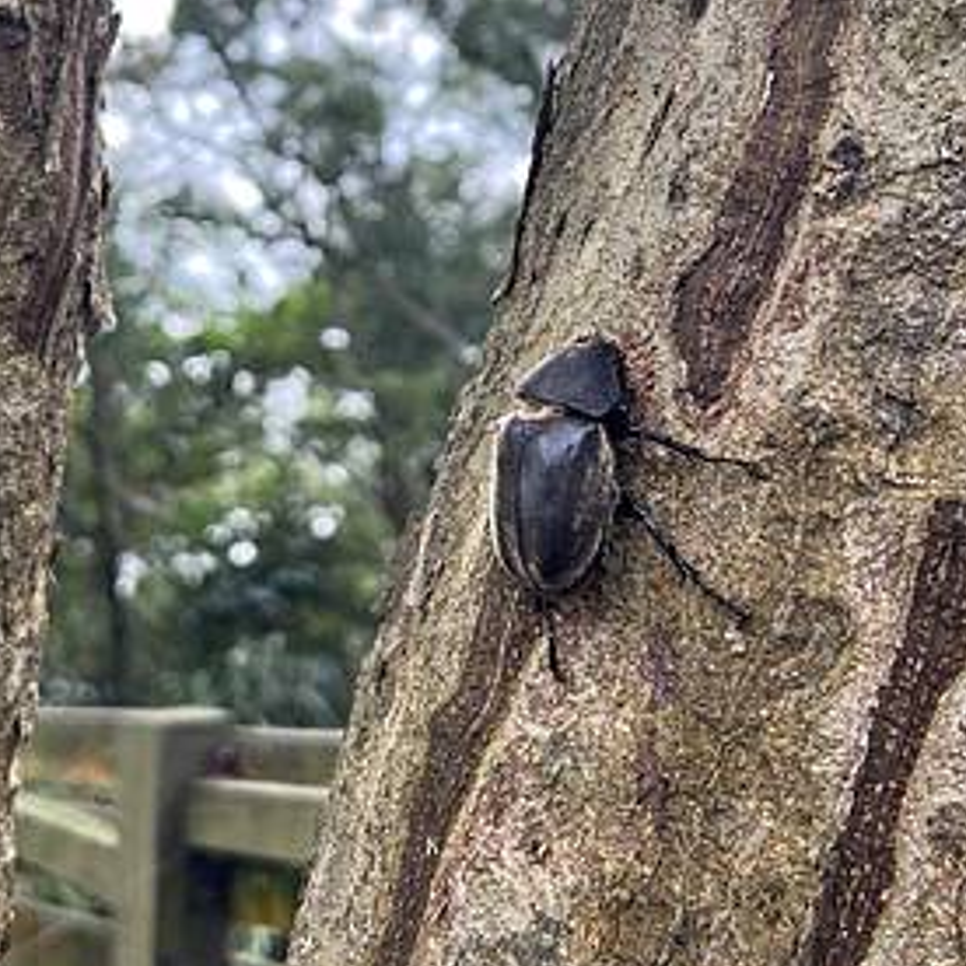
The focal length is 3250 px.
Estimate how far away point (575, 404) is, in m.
0.586
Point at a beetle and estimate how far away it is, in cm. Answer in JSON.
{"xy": [579, 477], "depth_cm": 56.0}
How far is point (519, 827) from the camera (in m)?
0.567
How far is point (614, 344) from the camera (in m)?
0.592
